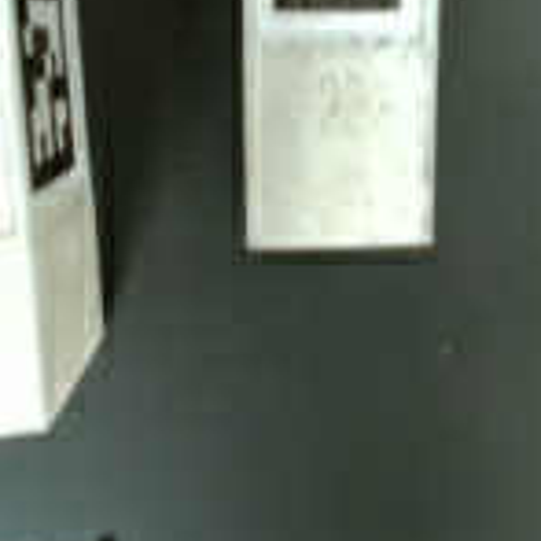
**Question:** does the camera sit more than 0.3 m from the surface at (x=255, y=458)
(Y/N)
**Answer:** N

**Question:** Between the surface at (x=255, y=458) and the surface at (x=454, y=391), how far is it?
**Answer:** approximately 0.045 m

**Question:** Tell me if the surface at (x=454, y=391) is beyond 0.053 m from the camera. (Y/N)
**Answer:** Y

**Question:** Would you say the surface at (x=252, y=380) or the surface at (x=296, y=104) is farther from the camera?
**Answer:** the surface at (x=252, y=380)

